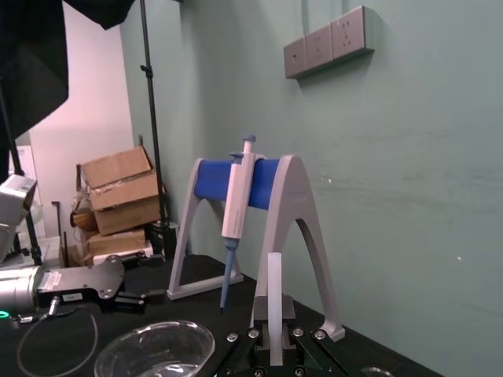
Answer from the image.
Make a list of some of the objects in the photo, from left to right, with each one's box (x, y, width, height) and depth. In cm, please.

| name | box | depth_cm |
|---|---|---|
| black light stand | [0, 77, 42, 188] | 102.1 |
| black softbox | [0, 0, 134, 182] | 110.9 |
| brown cardboard box | [82, 147, 78, 89] | 174.0 |
| brown cardboard box | [87, 229, 59, 28] | 167.7 |
| clear glass bowl | [94, 320, 121, 57] | 29.6 |
| blue and white pipette stand | [167, 155, 177, 210] | 37.7 |
| white pipette | [220, 135, 36, 178] | 42.6 |
| grey wall socket | [284, 5, 94, 74] | 66.7 |

